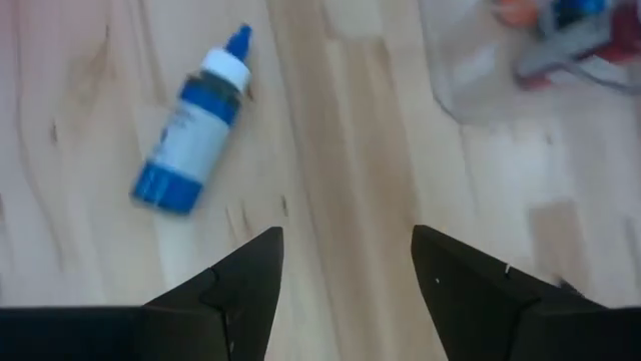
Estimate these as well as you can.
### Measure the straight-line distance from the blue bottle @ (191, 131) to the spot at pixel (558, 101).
281 mm

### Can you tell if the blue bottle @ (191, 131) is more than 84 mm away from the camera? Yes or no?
Yes

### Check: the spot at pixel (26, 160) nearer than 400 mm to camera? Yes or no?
Yes

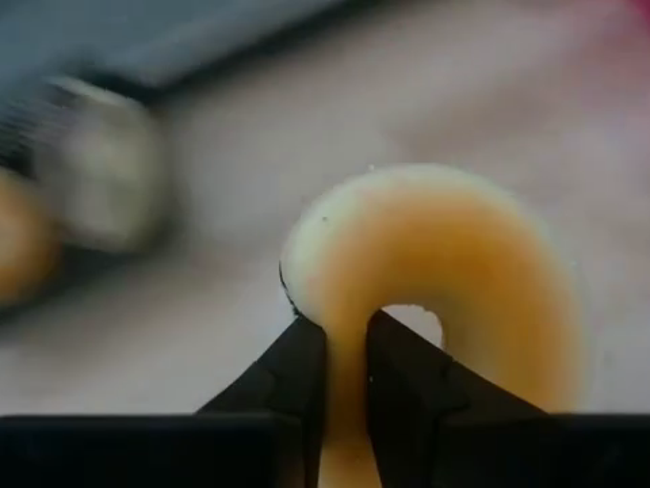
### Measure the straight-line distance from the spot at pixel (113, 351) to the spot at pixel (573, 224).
251 mm

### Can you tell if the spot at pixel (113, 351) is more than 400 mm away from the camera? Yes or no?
No

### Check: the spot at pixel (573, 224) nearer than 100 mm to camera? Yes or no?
No

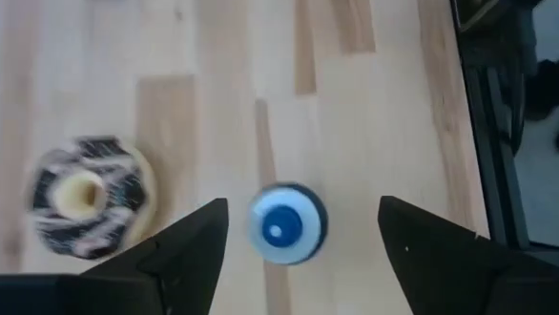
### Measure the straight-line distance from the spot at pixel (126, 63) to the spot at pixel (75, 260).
148 mm

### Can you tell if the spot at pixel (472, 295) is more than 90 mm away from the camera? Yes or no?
No

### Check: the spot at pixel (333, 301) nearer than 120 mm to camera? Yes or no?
No

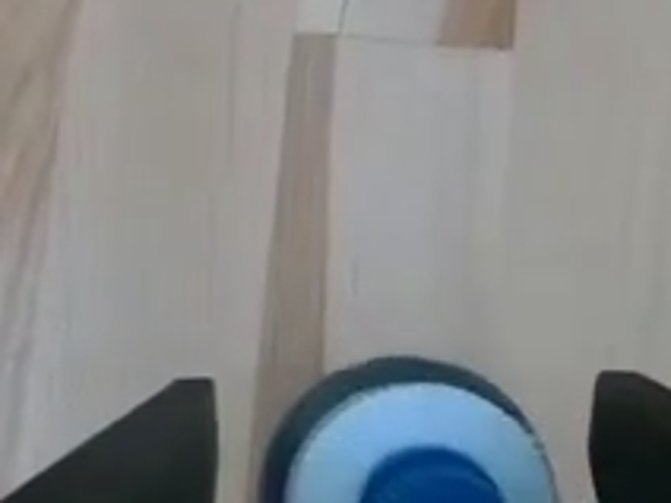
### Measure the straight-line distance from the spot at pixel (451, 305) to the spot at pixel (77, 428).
74 mm

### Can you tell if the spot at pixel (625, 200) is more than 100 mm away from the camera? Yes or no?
Yes

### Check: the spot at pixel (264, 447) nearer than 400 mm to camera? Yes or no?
Yes

